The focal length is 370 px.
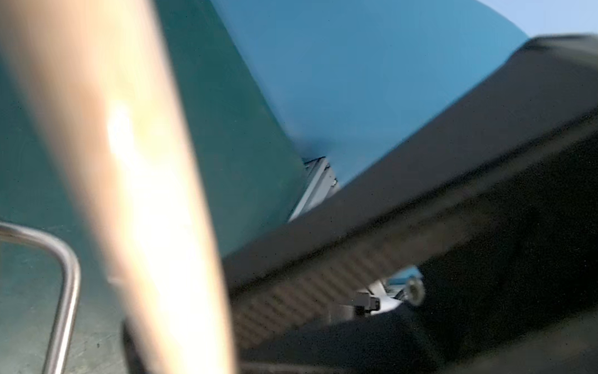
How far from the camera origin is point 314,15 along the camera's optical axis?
0.513 m

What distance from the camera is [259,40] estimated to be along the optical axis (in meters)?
0.553

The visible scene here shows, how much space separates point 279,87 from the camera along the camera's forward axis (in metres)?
0.592

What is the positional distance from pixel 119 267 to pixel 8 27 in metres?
0.034

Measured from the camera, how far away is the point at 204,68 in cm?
45.3

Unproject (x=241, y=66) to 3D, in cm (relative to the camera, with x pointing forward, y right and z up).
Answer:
(51.8, -8.4, 15.7)

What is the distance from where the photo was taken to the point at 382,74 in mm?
537

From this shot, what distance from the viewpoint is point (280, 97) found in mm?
602

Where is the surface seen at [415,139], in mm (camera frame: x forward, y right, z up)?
(74, 21, 8)

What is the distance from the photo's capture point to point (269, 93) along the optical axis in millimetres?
595

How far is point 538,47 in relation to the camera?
0.267ft

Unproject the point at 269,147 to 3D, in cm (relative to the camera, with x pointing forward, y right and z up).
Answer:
(54.0, -4.6, 5.2)

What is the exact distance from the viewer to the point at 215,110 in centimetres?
45.9

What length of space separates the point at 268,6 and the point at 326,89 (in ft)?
0.457
